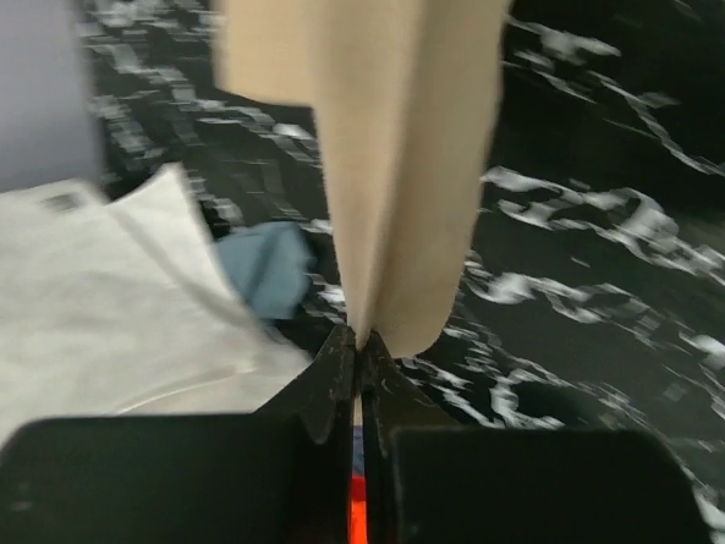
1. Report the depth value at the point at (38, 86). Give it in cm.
About 50.5 cm
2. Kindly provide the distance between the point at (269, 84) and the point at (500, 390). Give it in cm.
About 26.4 cm
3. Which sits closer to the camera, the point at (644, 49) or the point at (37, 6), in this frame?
The point at (644, 49)
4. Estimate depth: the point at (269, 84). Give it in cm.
About 34.3 cm
